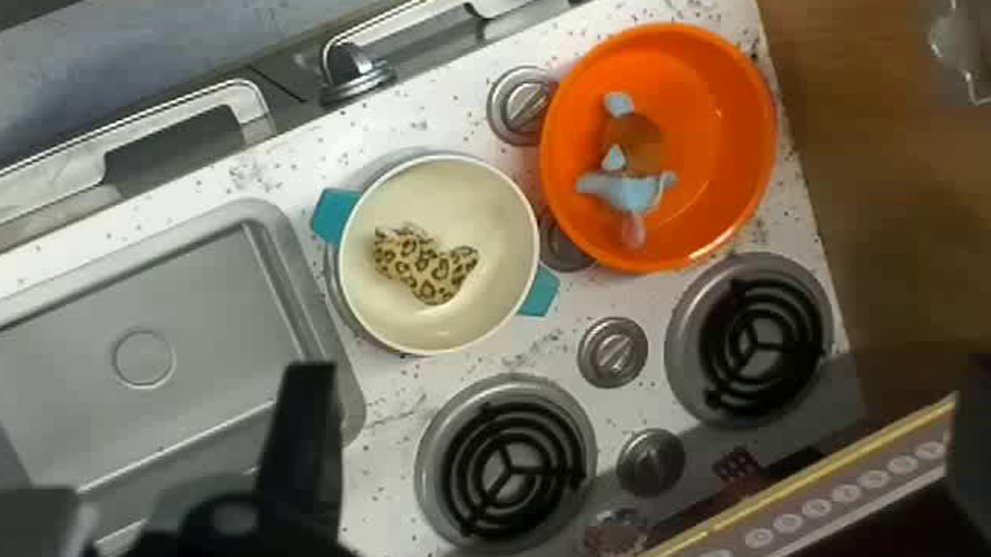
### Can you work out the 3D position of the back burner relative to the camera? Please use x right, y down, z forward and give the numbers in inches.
(1.3, 5.6, 32.4)

